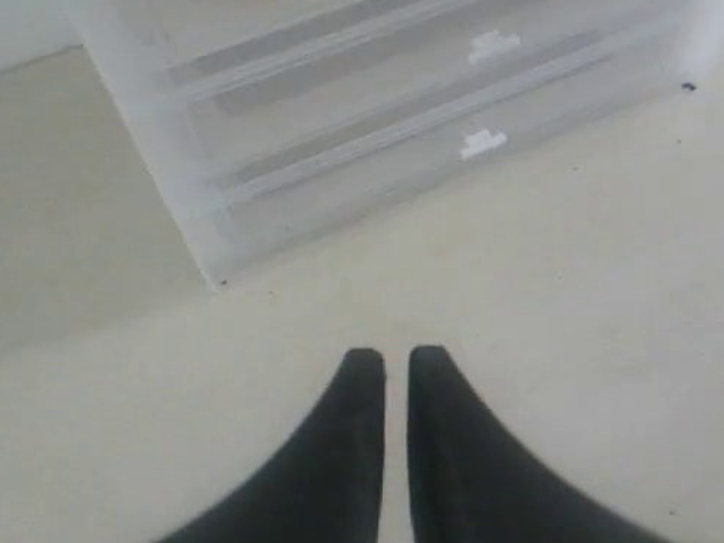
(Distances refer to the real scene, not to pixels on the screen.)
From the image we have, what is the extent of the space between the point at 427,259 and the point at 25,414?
0.235 metres

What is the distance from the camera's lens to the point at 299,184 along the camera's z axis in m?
0.406

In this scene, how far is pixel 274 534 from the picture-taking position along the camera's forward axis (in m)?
0.065

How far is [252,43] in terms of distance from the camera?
0.322 m

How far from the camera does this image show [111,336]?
42.3 cm

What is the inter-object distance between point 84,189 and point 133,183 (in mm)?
31

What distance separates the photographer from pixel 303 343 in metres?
0.410

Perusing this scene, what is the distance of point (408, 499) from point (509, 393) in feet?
1.006

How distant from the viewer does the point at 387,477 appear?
0.107 metres

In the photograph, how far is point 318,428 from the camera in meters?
0.090

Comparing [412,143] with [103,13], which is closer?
[103,13]

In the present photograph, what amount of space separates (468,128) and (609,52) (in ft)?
0.316

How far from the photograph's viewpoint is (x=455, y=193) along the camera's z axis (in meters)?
0.456

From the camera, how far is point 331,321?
1.365 ft

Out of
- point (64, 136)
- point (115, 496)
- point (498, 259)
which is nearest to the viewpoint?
point (115, 496)

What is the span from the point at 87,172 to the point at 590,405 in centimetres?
35.0

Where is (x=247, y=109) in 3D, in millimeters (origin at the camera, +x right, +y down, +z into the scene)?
(-55, -79, 351)

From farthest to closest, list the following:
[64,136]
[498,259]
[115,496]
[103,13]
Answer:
[64,136] > [498,259] > [115,496] > [103,13]

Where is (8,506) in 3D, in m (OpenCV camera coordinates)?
(-0.174, 0.116, 0.377)

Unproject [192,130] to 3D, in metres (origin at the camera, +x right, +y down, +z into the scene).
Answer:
(-0.080, -0.067, 0.344)

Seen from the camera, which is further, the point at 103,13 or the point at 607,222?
the point at 607,222

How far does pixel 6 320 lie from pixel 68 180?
0.104 metres

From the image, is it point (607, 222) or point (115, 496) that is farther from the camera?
point (607, 222)
